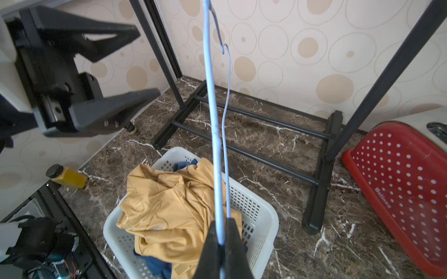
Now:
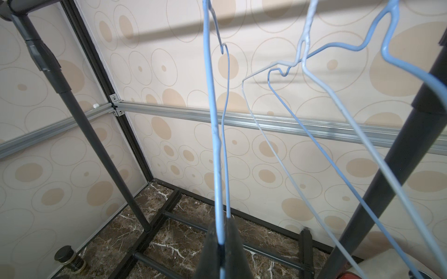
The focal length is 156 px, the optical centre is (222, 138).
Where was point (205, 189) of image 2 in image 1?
[234, 80]
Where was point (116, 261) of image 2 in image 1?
[159, 128]
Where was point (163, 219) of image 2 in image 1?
[195, 103]
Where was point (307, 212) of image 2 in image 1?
[345, 91]
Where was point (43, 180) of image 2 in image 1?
hidden
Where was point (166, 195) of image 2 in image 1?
[196, 87]
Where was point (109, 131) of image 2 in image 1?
hidden
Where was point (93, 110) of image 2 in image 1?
out of view
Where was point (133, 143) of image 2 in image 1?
[160, 29]
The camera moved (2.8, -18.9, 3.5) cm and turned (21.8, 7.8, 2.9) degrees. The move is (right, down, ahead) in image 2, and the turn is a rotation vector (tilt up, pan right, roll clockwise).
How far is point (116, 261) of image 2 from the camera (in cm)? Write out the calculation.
In image 1: (159, 128)
Lens distortion: small, but non-square pixels can throw off triangulation
Depth by eye ≈ 56.2 cm
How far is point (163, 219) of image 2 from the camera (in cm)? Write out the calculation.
In image 1: (195, 103)
Lens distortion: small, but non-square pixels can throw off triangulation
Depth by eye ≈ 66.2 cm
